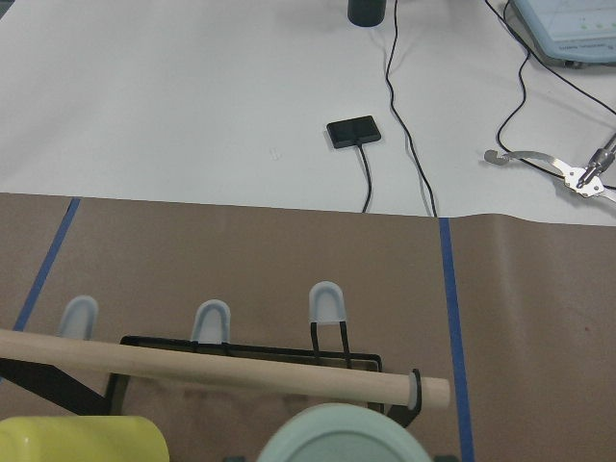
Less than 100 cm between the lens and pixel (124,95)?

Yes.

What's the depth of pixel (365,361) in this frame, in cm? No need to be exact.

39

Okay, pixel (446,327) versus pixel (79,307): which one's closer to the camera?

pixel (79,307)

